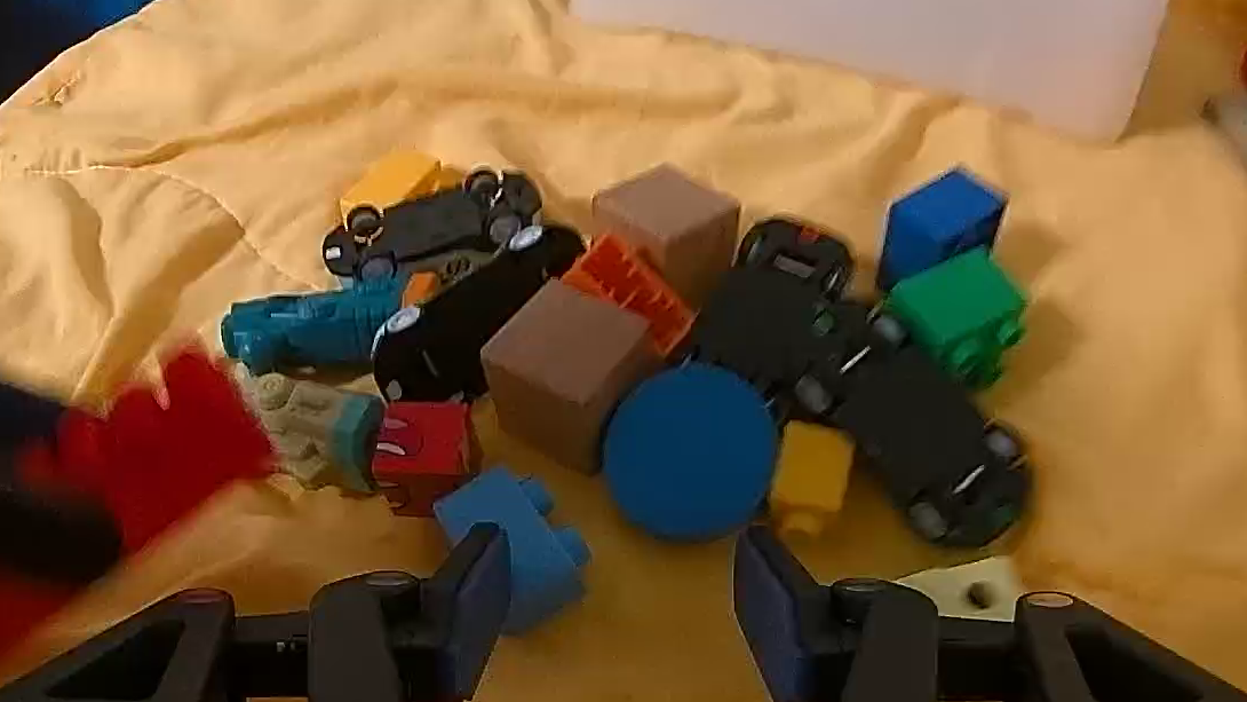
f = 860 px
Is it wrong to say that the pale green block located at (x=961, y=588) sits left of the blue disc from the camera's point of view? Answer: Yes.
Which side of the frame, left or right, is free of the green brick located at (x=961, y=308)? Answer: Left.
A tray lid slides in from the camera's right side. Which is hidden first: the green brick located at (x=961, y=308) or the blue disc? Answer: The green brick.
